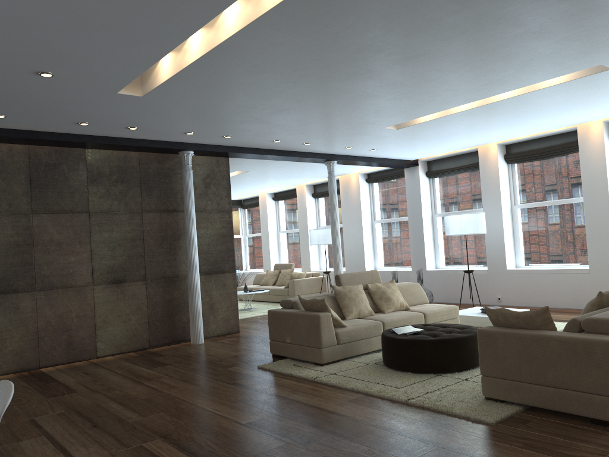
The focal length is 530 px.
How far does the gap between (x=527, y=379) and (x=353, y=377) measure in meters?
1.77

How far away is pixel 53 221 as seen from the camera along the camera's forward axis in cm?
700

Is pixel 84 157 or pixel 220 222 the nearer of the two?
pixel 84 157

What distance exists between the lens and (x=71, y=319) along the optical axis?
7.05 meters

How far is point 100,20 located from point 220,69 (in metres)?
1.32

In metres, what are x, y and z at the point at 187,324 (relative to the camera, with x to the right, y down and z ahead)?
(-1.80, 1.46, 8.09)

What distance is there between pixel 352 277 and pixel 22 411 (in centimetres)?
409

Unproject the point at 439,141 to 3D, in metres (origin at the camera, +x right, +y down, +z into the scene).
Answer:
(2.35, -1.50, 9.15)

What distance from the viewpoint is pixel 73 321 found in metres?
7.07

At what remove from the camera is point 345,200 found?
13.0 m

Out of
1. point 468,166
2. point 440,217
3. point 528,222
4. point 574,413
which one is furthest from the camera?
point 440,217

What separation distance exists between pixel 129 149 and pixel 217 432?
482 centimetres

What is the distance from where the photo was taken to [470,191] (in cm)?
1066

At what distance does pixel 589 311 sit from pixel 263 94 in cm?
374

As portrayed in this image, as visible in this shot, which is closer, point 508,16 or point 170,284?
point 508,16

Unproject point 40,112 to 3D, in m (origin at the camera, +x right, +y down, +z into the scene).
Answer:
(-2.89, -1.27, 5.78)

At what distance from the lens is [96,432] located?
13.5ft

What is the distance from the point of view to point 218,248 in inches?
336

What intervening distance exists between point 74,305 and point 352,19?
5.35 m

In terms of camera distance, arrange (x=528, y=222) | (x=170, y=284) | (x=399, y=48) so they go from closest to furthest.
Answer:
1. (x=399, y=48)
2. (x=170, y=284)
3. (x=528, y=222)

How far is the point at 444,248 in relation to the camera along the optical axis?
1114 centimetres

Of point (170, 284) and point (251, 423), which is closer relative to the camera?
point (251, 423)

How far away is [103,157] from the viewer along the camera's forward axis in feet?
24.5
